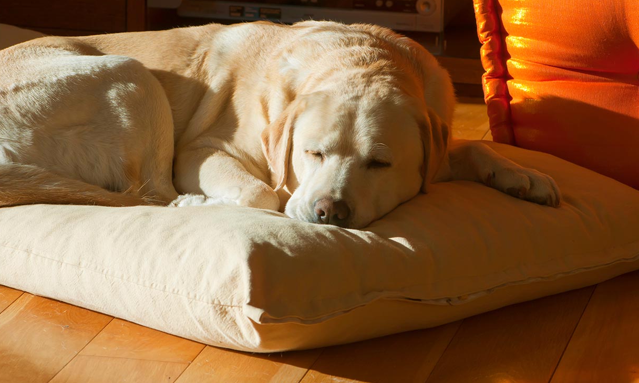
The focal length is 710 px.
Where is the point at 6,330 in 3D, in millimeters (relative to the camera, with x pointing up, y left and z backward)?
(-381, 859, -1937)

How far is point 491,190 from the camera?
2.38m

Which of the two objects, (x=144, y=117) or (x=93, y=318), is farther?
(x=144, y=117)

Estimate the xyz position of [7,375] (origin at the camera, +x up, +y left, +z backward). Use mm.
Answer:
(-452, 763, -1727)

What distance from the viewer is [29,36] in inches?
153

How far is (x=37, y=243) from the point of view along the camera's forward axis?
2.06 metres

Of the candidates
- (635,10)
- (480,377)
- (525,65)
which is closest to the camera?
(480,377)

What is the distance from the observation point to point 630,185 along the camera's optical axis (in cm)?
274

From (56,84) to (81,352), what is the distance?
3.76 feet

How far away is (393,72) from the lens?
2.42m

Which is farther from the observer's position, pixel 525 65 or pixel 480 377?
pixel 525 65

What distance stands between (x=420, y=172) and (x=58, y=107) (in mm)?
1319

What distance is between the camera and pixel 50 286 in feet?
6.68

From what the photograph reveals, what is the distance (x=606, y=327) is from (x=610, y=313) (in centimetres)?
10

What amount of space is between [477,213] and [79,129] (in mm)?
1466

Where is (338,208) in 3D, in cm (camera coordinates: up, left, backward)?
(-5, -5, -207)

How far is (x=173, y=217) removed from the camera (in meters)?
2.03

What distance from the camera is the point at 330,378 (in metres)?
1.75

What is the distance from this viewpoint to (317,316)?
173cm

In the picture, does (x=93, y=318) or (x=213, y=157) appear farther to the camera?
(x=213, y=157)

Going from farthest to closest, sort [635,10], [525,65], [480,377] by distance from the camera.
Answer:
[525,65], [635,10], [480,377]

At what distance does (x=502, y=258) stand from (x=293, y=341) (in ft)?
2.23

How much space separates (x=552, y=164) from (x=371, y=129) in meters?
0.85
